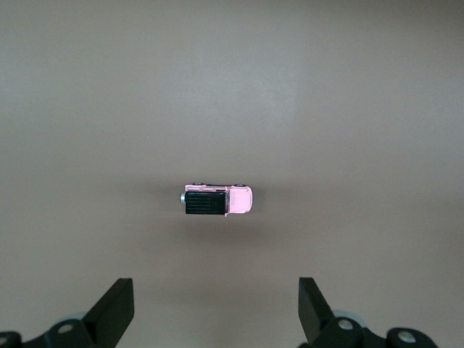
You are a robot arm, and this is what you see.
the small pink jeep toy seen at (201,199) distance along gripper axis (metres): 0.332
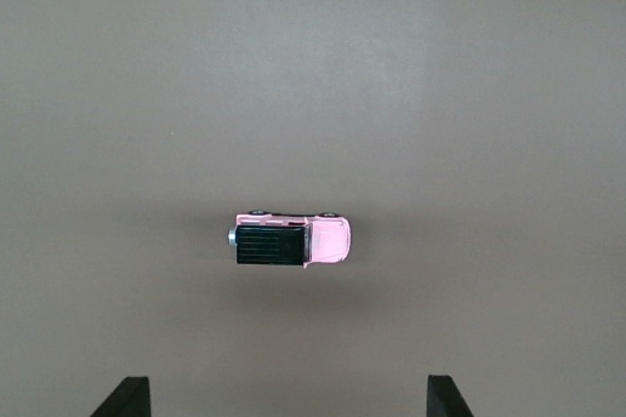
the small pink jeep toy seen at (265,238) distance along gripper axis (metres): 0.324
